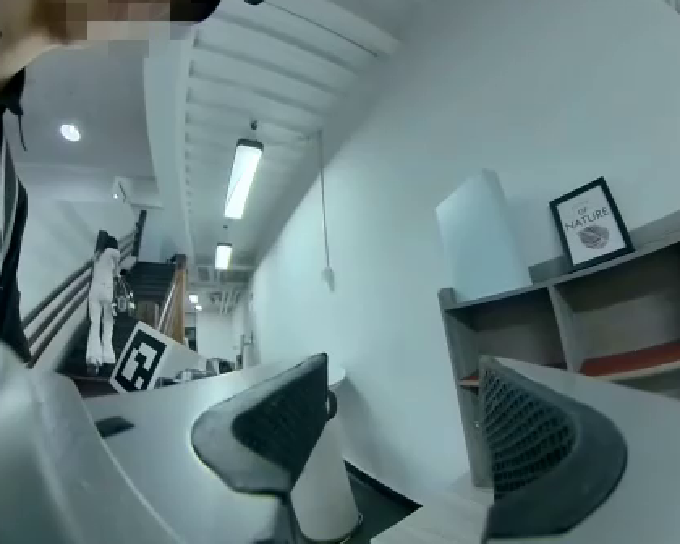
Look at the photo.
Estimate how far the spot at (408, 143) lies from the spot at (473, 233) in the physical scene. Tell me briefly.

Close to 0.62 m.

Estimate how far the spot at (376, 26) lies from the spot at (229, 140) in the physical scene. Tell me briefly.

Close to 1.54 m.

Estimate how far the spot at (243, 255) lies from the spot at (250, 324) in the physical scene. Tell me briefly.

Close to 1.25 m.

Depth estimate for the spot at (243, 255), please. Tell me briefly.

I'd estimate 4.39 m.

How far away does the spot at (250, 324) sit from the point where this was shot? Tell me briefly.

About 4.56 m.

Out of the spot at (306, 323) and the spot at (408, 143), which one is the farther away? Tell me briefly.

The more distant is the spot at (306, 323).

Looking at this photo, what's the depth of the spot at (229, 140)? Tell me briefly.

Maybe 1.95 m.

